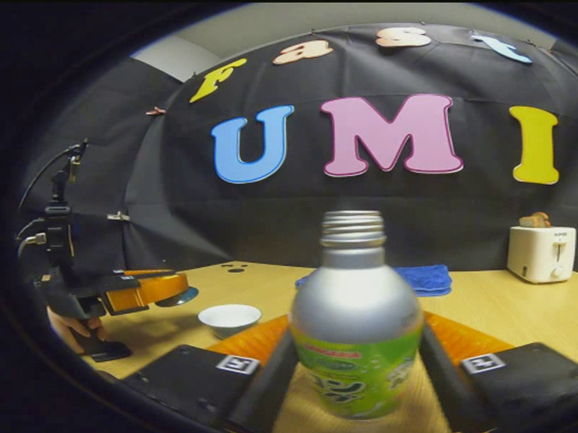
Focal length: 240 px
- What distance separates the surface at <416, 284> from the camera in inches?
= 15.8
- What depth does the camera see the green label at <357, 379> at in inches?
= 3.2
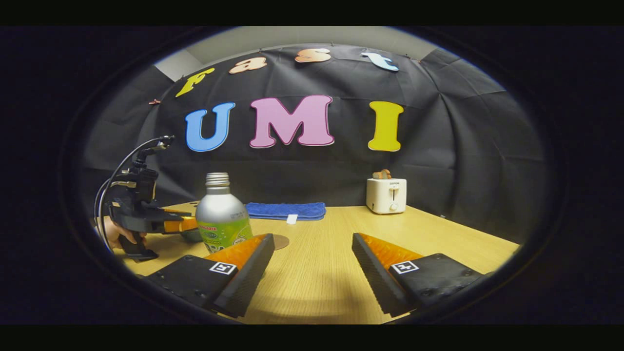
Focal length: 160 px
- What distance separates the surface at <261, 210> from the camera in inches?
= 22.9
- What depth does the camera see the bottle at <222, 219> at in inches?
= 4.9
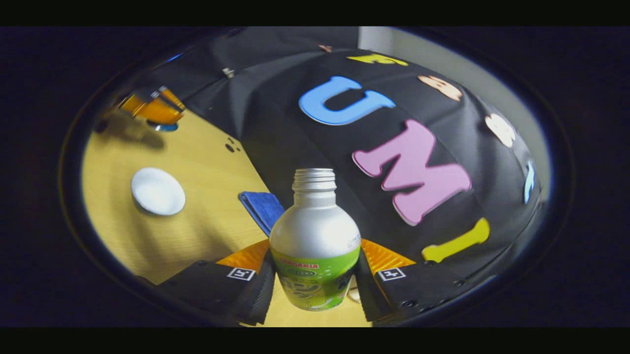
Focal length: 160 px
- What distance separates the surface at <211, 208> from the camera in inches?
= 9.9
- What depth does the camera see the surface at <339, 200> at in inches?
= 19.5
